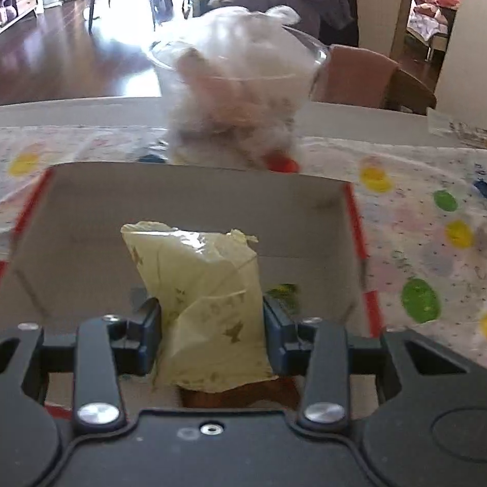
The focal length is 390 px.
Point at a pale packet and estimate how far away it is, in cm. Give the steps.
Location: (205, 290)
Endpoints: (187, 232), (211, 395)
Size in the image = √((211 - 187)² + (395 - 232)²) = 165 px
True size ≈ 5.8 cm
Depth = focal length · true size / size in the image = 390 · 5.8 / 165 = 13.7 cm
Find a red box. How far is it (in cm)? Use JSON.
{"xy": [355, 232], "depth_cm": 28.8}
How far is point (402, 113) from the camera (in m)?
0.636
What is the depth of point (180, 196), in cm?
35.8
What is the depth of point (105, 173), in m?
0.346
